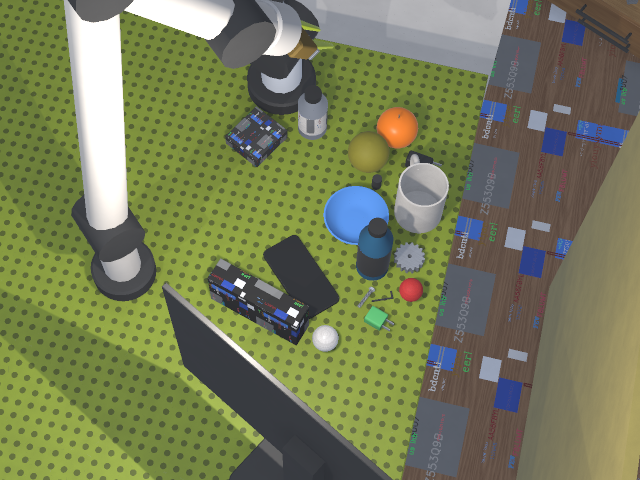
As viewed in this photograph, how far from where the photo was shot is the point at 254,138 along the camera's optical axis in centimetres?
204.0

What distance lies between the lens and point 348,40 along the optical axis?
2.391m

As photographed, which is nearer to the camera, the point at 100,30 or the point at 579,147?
the point at 100,30

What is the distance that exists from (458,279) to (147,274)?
118.3cm

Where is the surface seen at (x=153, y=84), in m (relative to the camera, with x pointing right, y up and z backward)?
(-0.303, 0.283, -2.116)

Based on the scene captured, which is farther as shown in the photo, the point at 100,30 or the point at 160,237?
the point at 160,237

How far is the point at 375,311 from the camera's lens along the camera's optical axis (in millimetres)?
1915

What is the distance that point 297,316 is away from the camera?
1835 mm

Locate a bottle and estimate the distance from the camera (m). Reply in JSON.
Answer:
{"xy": [374, 250], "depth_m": 1.857}

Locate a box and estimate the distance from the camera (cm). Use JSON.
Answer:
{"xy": [256, 136], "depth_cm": 204.2}

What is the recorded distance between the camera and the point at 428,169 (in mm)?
1953

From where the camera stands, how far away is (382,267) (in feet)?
6.292

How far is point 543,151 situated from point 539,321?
483mm

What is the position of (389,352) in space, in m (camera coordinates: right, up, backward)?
(0.114, -0.185, -1.907)

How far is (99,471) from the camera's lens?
5.961 ft

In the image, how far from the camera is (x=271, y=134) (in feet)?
6.706

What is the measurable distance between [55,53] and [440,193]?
0.758m

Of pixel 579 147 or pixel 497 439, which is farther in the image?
pixel 579 147

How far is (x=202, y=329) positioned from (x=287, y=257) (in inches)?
18.91
